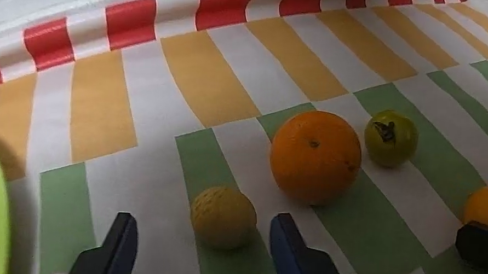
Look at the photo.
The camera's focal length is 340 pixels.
If the wrist rolled 180 degrees so the camera is upside down, would the small yellow fruit at (223, 217) show up to the right or left of the green tomato at (390, 136)? right
If the photo were rotated 180 degrees, which side of the green tomato at (390, 136) would the small yellow fruit at (223, 217) be on, right or left? right
